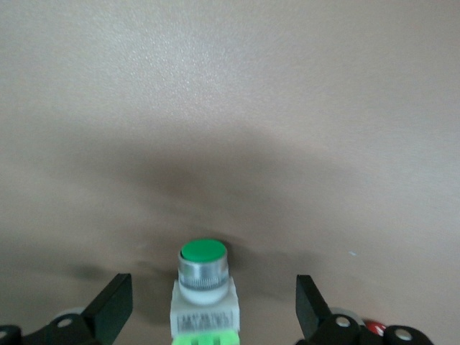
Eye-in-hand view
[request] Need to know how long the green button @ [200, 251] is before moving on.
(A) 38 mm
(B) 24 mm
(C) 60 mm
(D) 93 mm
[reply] B
